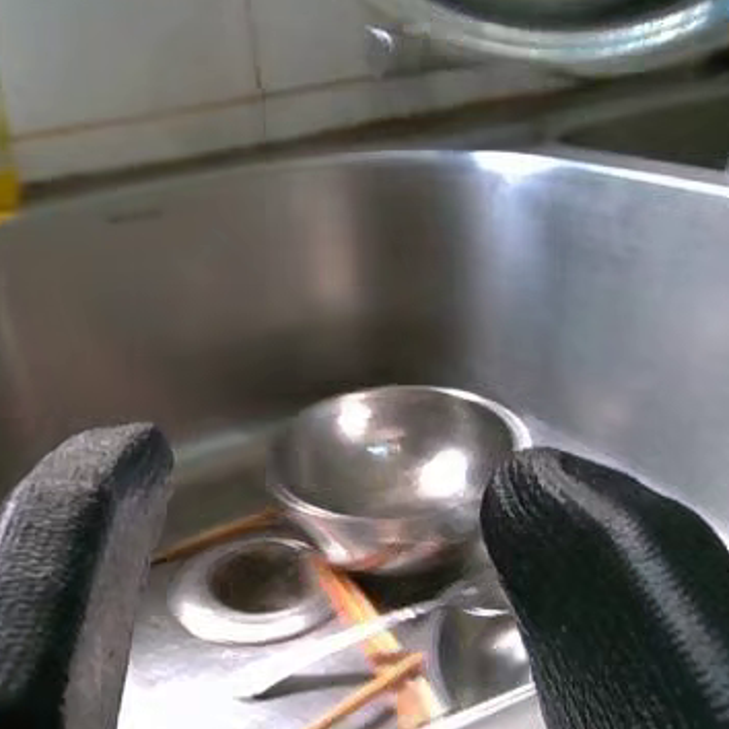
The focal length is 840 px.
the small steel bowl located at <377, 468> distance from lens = 52.4 cm
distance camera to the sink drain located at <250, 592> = 49.8 cm
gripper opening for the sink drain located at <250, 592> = 8.3 cm
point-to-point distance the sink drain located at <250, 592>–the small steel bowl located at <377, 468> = 10.9 cm
